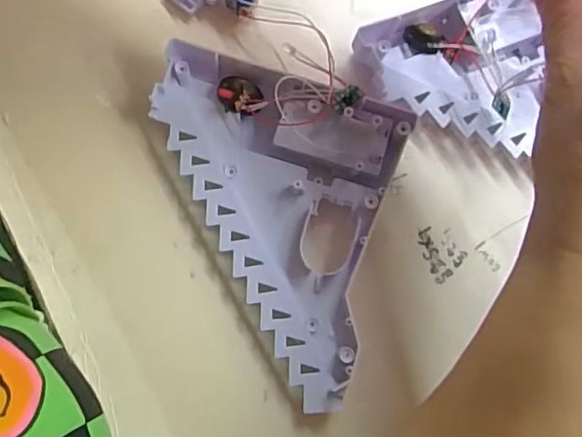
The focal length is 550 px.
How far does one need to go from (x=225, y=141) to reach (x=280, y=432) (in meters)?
0.15

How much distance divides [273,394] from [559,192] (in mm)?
165

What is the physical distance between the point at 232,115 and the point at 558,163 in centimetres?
16.2

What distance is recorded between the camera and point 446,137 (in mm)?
323

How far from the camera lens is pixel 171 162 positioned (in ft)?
0.98

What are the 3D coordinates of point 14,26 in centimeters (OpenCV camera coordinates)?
(-15.9, -11.0, 31.2)

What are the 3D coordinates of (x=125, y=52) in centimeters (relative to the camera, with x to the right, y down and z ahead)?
(-9.5, -9.5, 31.2)

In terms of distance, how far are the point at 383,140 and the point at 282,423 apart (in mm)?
155

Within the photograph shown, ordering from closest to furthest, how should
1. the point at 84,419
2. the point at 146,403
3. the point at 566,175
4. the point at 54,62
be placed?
the point at 566,175 < the point at 84,419 < the point at 146,403 < the point at 54,62

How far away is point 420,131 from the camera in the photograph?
1.057 feet

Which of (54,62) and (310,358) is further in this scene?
(54,62)

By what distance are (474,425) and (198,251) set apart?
156 millimetres

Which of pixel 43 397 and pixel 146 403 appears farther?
pixel 146 403

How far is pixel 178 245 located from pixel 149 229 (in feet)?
0.06

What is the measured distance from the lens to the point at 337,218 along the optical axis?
30.4cm

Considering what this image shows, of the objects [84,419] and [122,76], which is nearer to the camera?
[84,419]

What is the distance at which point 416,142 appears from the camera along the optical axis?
321 mm

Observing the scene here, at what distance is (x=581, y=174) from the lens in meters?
0.19

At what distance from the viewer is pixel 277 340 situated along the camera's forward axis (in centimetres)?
27.5

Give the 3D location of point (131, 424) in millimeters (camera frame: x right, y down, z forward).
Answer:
(-77, 100, 268)

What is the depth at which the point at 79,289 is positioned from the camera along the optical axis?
11.03 inches

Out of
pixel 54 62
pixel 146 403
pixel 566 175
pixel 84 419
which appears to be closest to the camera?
pixel 566 175

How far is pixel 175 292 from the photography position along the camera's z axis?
28.5cm
